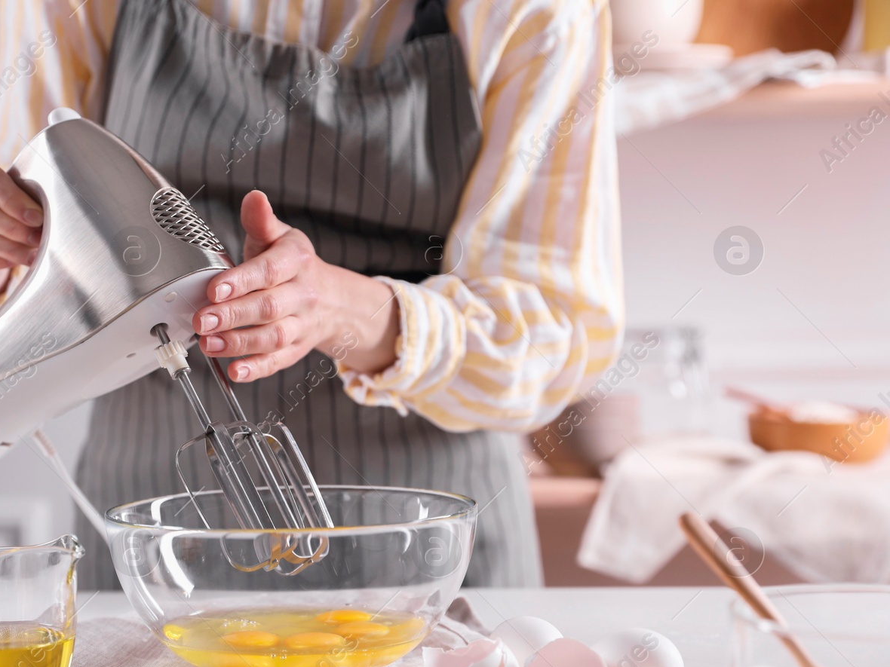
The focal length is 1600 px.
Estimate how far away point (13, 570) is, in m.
0.966
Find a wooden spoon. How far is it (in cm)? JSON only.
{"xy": [767, 611], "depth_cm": 86.5}
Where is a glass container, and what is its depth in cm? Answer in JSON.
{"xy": [296, 580], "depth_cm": 97.5}
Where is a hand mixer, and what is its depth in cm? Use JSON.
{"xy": [101, 333], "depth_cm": 98.8}
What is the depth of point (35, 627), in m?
0.969
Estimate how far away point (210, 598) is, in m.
0.997
